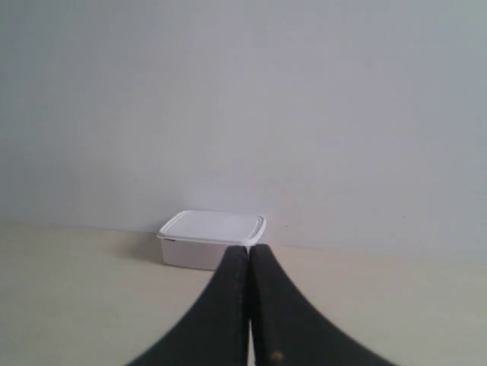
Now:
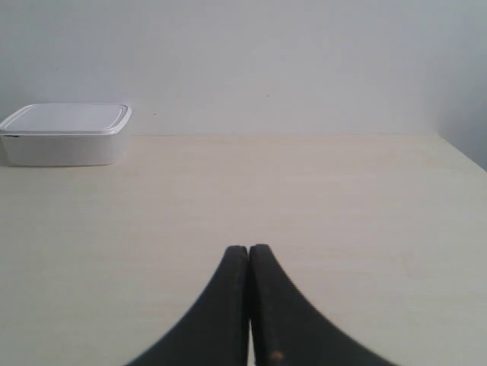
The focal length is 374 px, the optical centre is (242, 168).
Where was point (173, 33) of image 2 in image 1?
[310, 156]
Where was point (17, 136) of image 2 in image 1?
[174, 240]
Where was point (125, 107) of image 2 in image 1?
[262, 218]
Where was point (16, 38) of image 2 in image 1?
[183, 158]
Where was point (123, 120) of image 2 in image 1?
[259, 231]
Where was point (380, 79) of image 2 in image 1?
out of view
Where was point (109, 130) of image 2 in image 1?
[247, 241]
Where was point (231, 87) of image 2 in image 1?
[363, 205]
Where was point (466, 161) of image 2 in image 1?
out of view
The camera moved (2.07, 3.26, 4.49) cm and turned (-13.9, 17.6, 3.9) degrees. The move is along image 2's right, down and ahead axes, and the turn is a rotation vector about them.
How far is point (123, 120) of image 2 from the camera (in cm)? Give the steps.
In image 1: (259, 231)
Lens distortion: small
Corrected for the turn = (259, 231) rotated by (13.9, -17.6, -3.9) degrees = (143, 142)
Parallax in y = 142 − 120 = 22 px
Pixels from centre = 142 − 168 = -26 px
Depth = (focal length × move down − pixels from centre × move ahead) / parallax = (374 × 3.26 − (-26) × 4.49) / 22 = (1219.24 − (-116.74)) / 22 = 1335.98 / 22 = 60.7 cm
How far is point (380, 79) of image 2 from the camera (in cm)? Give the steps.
In image 1: out of view, so can't triangulate
Depth by eye ≈ 68.4 cm
